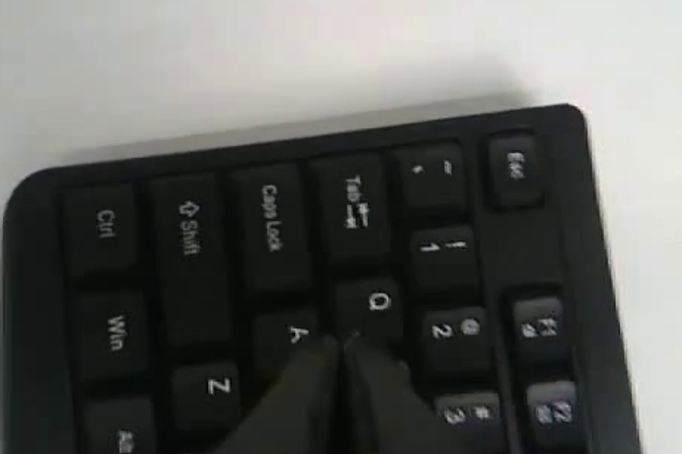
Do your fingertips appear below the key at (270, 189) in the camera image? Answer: Yes.
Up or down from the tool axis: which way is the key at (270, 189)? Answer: Move the gripper up.
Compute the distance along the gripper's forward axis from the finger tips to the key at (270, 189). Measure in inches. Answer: Something like 2.4 inches.
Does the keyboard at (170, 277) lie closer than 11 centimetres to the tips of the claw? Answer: Yes
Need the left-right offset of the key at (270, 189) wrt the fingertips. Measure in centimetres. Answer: Something like 1.5 centimetres left.
